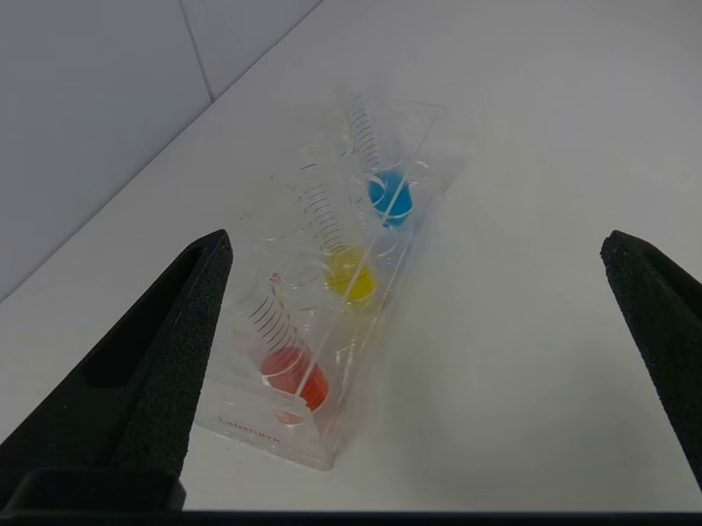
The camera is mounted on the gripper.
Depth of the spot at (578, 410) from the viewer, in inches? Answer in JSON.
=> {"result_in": 10.2}
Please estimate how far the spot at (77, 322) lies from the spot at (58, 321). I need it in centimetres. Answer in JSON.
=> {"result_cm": 1.4}
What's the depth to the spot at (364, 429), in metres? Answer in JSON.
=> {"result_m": 0.264}
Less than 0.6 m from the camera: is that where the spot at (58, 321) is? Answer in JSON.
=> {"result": true}
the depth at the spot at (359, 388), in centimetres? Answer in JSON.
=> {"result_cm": 28.0}
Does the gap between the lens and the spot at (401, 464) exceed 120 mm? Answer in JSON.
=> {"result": true}
